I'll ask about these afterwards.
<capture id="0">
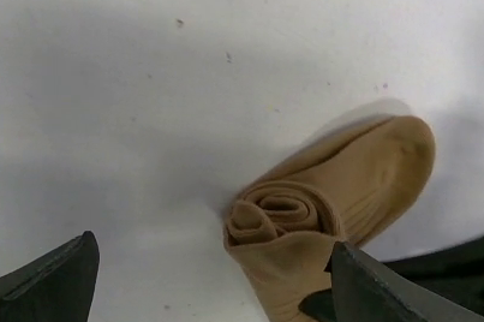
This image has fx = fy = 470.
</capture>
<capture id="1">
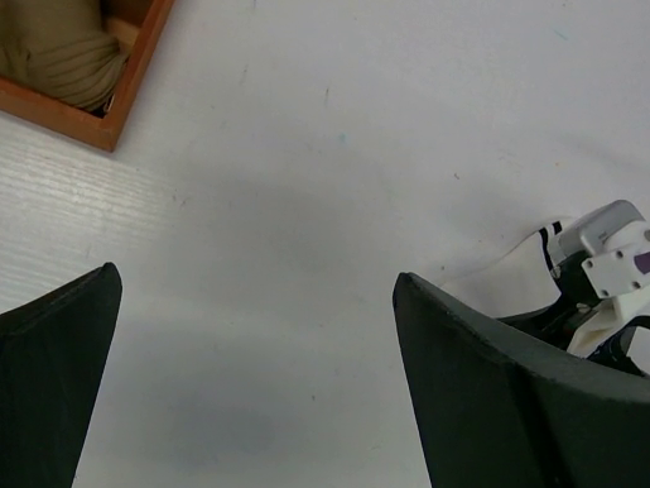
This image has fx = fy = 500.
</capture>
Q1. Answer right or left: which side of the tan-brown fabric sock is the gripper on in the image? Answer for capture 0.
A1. Left

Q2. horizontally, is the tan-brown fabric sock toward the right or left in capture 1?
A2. Left

